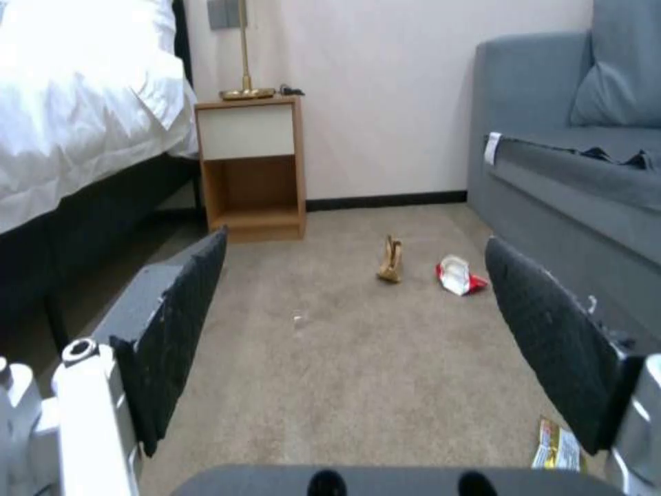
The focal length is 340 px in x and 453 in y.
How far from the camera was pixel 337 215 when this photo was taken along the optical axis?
65.10 inches

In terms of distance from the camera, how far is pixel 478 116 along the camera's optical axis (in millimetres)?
1553

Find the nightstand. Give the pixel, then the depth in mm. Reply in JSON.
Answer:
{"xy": [251, 168], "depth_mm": 1650}

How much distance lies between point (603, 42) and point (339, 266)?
1.241 m

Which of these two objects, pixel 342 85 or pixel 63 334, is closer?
pixel 63 334

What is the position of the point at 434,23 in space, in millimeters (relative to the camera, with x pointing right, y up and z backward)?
(475, 764, -1534)

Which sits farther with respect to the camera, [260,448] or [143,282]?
[260,448]

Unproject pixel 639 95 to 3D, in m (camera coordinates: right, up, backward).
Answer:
(1.080, 0.393, -1.167)

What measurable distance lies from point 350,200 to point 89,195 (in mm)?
1150

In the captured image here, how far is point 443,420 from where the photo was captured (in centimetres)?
66.3

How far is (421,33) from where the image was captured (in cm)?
154.6

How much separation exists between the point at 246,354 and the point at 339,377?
0.808 ft

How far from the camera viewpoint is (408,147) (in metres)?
1.669

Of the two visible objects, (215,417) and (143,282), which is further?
(215,417)

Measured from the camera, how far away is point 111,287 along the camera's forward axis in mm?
1135

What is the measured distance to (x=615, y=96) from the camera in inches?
48.97

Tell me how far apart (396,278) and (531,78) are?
0.962 meters

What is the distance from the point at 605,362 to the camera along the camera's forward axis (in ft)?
0.262
